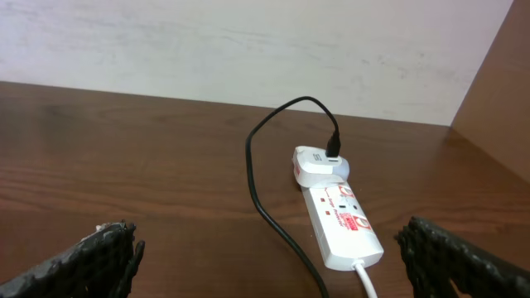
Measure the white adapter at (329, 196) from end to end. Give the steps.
True span ≈ 15.7 cm
Edges: (309, 147), (360, 272)
Span in the image = √((360 − 309)² + (272 − 147)²) = 135 px
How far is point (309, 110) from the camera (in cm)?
62.9
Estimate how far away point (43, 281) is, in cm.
6.1
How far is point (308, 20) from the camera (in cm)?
53.1
